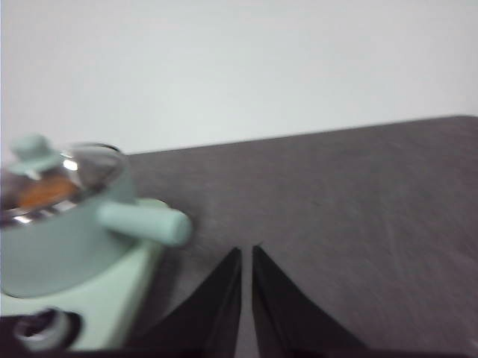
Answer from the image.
1. distance camera the steamer
In m, please. Number only.
0.294
2. Calculate the distance from the orange-brown potato at pixel x=44, y=192 to the handle at pixel x=143, y=221. In m, please. Number only.
0.112
3. Before I go further, how long is the handle? In m, please. Number only.
0.090
4. Length of the straight line joining the steamer at pixel x=52, y=242 and the lid at pixel x=56, y=174? In m, please. Number only.
0.074
5. How much is the width of the handle? In m, please. Number only.
0.029
